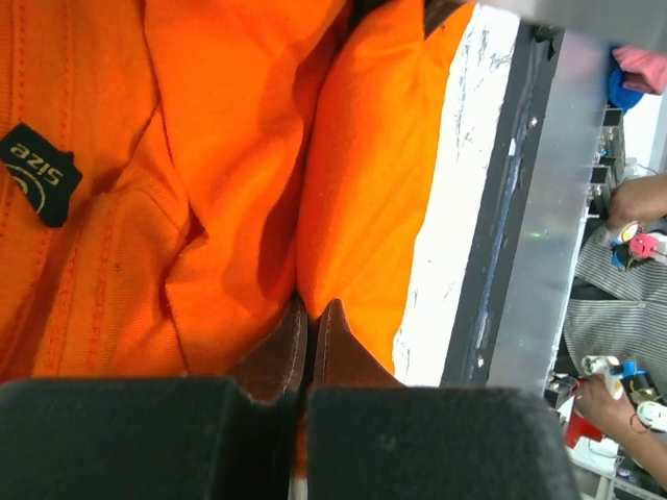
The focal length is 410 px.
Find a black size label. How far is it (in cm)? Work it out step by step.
Location: (41, 176)
Opposite edges: (20, 188), (72, 153)
Span in the image = √((72 - 20)² + (188 - 153)²) = 63 px
True span ≈ 1.4 cm
Distance from the camera = focal length · true span / span in the image = 410 · 1.4 / 63 = 9.1 cm
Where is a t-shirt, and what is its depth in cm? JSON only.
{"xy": [360, 219], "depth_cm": 13.0}
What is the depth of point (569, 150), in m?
0.567
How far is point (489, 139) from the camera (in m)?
0.326
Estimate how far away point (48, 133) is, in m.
0.096
